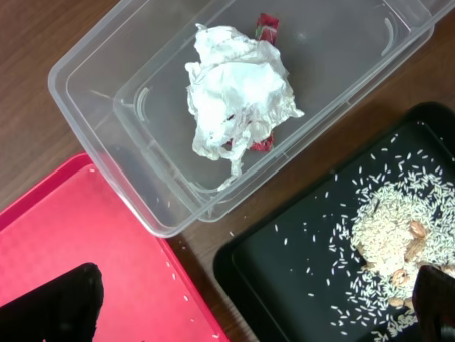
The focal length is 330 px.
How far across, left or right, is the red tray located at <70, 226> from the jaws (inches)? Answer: left by 9
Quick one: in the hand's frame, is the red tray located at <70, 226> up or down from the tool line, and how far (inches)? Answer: down by 6
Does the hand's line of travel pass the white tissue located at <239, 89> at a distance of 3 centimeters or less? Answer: yes
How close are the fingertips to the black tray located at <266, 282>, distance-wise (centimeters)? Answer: 27
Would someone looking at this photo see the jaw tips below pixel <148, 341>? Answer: no
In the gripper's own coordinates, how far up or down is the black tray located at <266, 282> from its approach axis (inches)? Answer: down by 8
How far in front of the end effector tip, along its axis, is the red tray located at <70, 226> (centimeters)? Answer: 25
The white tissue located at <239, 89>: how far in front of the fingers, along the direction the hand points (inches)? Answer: 10
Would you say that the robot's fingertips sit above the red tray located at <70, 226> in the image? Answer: no
